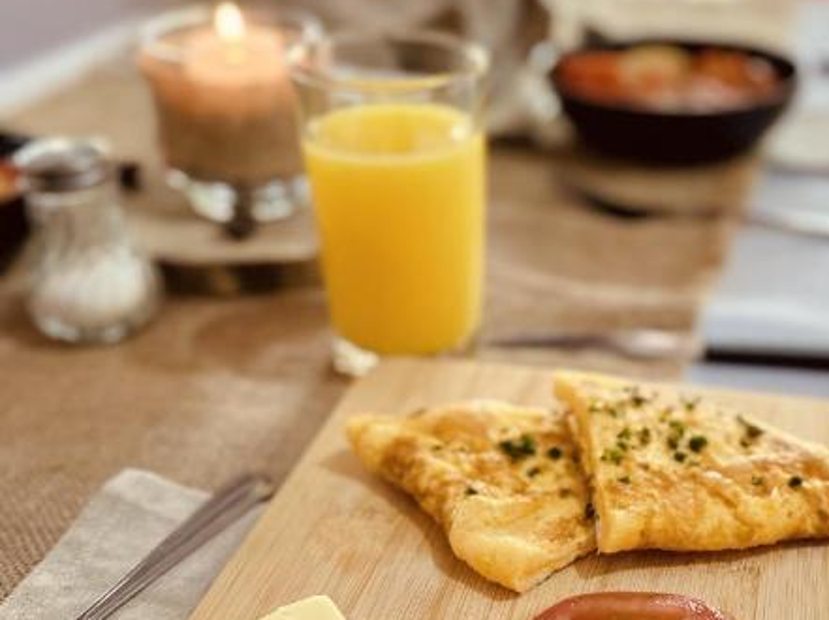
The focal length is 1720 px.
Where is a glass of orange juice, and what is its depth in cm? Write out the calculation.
Position in the image: (397, 190)
Opposite edges: (393, 36), (405, 352)
Span in the image = sqrt((405 - 393)^2 + (352 - 36)^2) = 316 px
True span: about 12.4 cm
Depth = focal length * true span / span in the image = 1720 * 12.4 / 316 = 67.5 cm
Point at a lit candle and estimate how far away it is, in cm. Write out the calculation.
Position in the image: (226, 96)
Opposite edges: (203, 14), (249, 192)
Span in the image = sqrt((249 - 203)^2 + (192 - 14)^2) = 184 px
True span: about 8.1 cm
Depth = focal length * true span / span in the image = 1720 * 8.1 / 184 = 75.7 cm
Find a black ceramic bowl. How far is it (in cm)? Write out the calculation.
Position in the image: (673, 121)
Opposite edges: (566, 115), (786, 108)
Span in the image = sqrt((786 - 566)^2 + (115 - 108)^2) = 220 px
True span: about 10.7 cm
Depth = focal length * true span / span in the image = 1720 * 10.7 / 220 = 83.7 cm
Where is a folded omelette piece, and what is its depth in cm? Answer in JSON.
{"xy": [705, 470], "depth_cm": 55.0}
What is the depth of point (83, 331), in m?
0.681
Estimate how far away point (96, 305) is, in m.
0.679
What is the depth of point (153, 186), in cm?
80.9
